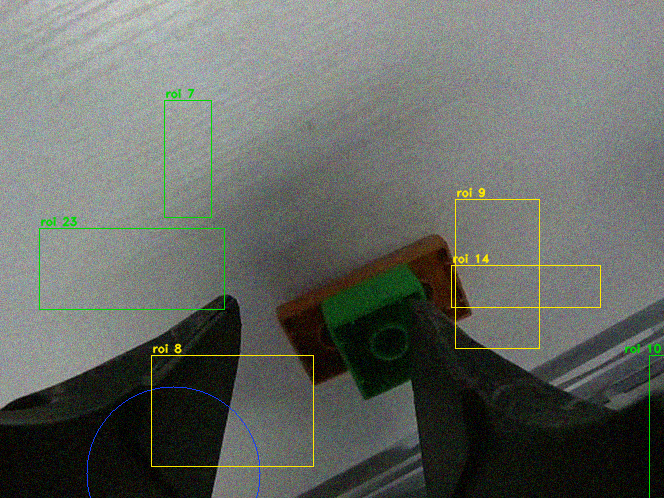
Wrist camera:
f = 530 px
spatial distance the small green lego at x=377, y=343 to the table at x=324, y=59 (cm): 9.2
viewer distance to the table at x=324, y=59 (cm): 16.5
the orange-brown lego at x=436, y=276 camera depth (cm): 18.9
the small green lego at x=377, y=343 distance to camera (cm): 17.2
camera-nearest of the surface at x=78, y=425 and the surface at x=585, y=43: surface at x=78, y=425
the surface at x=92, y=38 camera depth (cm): 15.4
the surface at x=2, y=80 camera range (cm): 15.4
